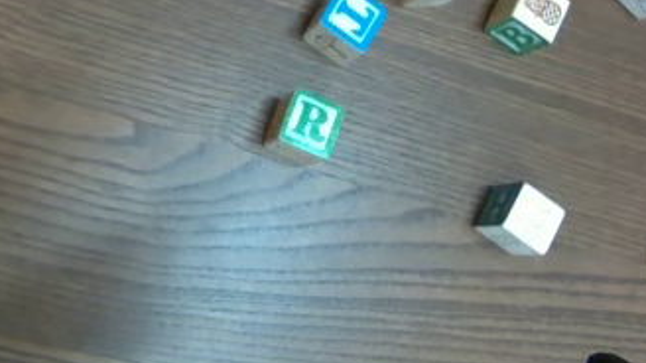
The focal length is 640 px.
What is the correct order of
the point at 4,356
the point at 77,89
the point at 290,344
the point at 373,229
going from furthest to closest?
the point at 373,229, the point at 290,344, the point at 77,89, the point at 4,356

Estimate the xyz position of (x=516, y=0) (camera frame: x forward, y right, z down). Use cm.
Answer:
(39.1, 11.2, -10.6)

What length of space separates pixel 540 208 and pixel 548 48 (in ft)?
0.38

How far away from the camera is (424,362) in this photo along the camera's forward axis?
379mm

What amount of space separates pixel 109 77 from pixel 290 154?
106 millimetres

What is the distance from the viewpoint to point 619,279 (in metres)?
0.43

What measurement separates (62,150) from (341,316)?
0.582ft

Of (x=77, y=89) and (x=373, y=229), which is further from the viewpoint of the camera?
(x=373, y=229)

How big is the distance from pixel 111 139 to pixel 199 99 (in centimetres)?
5.3

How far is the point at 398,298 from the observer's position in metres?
0.38

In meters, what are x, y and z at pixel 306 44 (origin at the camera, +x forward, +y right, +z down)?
(0.372, -0.011, -0.080)

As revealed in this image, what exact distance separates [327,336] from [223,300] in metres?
0.06

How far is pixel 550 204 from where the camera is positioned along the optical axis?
0.38 metres

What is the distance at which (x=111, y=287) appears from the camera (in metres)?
0.32

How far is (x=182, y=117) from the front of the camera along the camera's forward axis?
1.124ft

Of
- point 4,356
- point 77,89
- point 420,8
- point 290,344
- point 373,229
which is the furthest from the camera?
point 420,8

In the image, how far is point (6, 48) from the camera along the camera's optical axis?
31.3 cm

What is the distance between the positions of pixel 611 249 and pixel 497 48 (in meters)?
0.14

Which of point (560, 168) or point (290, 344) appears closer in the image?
point (290, 344)

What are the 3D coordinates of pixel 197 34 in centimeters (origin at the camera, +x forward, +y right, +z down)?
(35.0, -7.0, -8.2)

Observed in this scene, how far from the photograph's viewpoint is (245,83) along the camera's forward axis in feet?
1.17

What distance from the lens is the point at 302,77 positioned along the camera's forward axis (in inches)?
14.53

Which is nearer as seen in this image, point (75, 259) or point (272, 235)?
point (75, 259)
